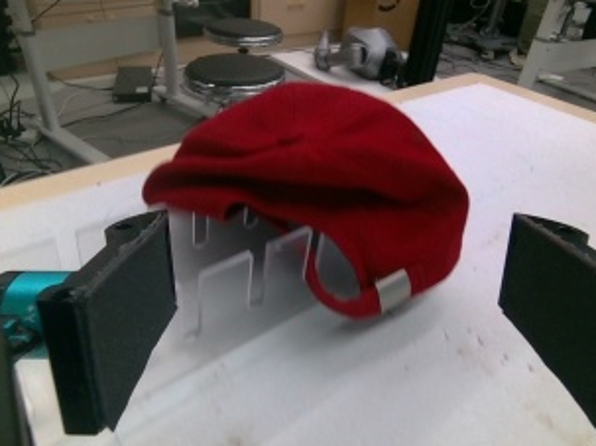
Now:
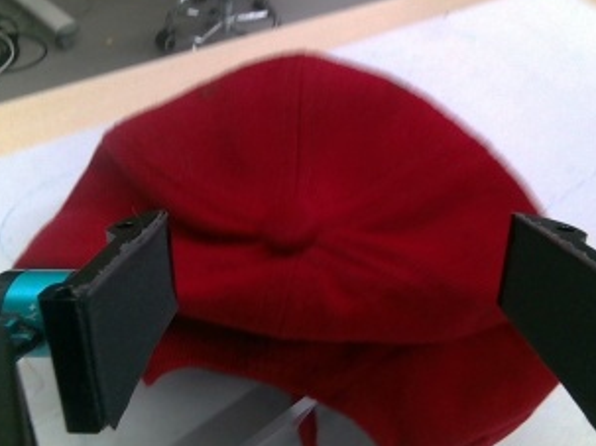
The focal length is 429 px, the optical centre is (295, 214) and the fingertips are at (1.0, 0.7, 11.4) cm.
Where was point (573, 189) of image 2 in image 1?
[498, 190]
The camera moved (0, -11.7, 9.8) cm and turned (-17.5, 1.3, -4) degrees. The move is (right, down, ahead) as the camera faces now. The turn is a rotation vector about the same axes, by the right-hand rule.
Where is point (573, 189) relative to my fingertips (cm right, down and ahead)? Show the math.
Match in image 1: (498, 190)
Lens distortion: small
With the camera's turn undone = (498, 190) rotated by (17.5, -1.3, 4) degrees = (504, 68)
Parallax in y = 68 − 189 = -121 px
Pixels from centre = 68 − 214 = -146 px
Depth = (focal length × move down − pixels from centre × move ahead) ÷ parallax = (429 × (-11.7) − (-146) × 9.8) ÷ (-121) = (-5019.3 − (-1430.8)) ÷ (-121) = -3588.5 ÷ (-121) = 29.7 cm
Right of the camera ≈ 19.5 cm
Down from the camera ≈ -1.7 cm
Offset = (right, down, depth) − fingertips = (19.5, -1.7, 29.7) − (1.0, 0.7, 11.4) = (18.5, -2.4, 18.3) cm
Between the fingers? no
